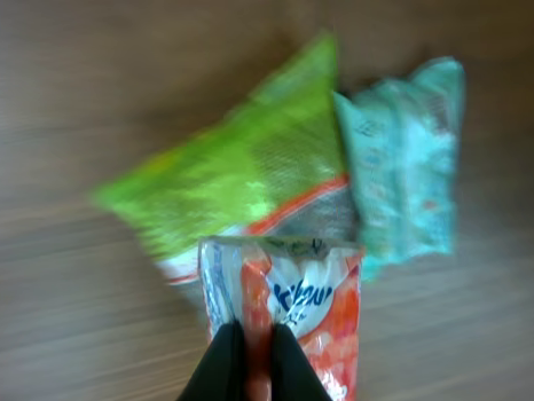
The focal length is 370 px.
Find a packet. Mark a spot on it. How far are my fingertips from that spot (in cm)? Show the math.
Where the fingertips would meet: pixel (255, 341), depth ≈ 9.5 cm
Packet: pixel (401, 118), depth ≈ 21.0 cm
Ahead = object depth - fingertip depth = 21.0 - 9.5 = 11.5 cm
Right of the fingertips ≈ 8.2 cm
Down from the fingertips ≈ -8.4 cm
Straight-line distance = √(ahead² + right² + down²) = √(11.5² + 8.2² + (-8.4)²) = 16.4 cm
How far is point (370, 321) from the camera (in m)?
0.30
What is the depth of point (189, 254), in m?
0.23
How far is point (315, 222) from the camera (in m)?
0.25
